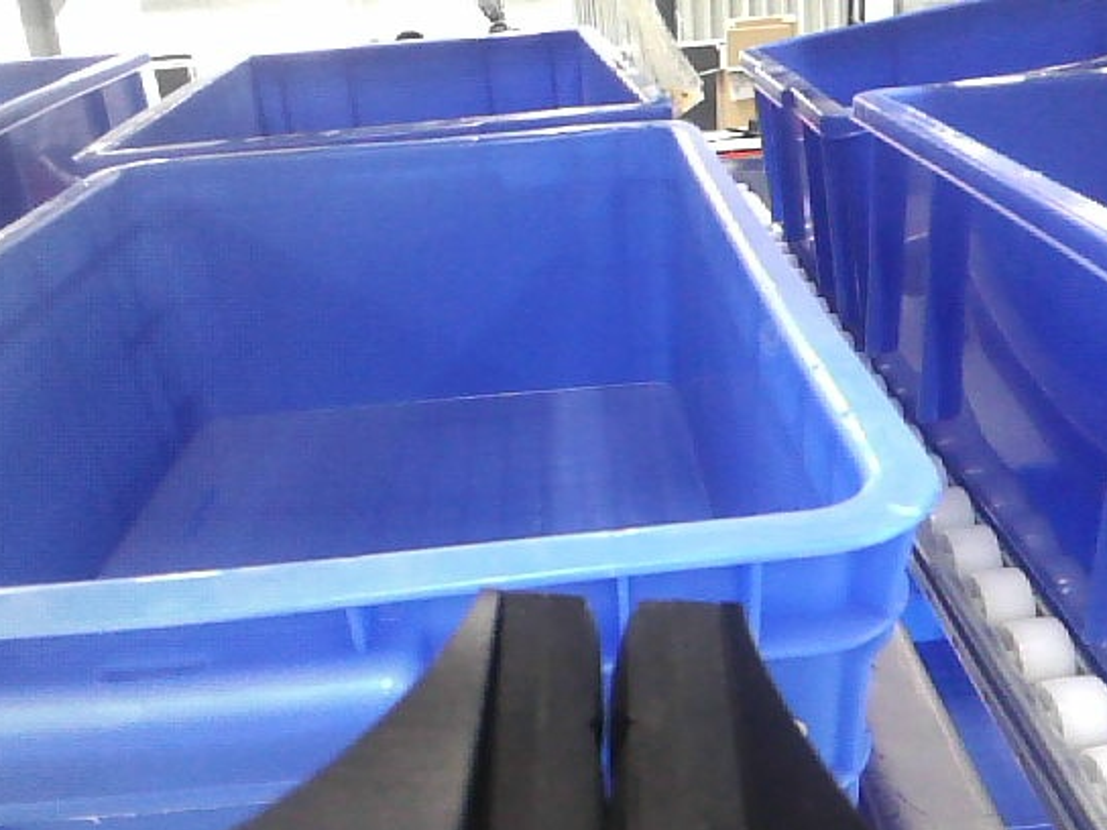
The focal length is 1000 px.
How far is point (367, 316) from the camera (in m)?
0.60
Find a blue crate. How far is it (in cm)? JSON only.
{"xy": [499, 82], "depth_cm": 101.5}
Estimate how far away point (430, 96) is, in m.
1.02
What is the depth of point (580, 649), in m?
0.11
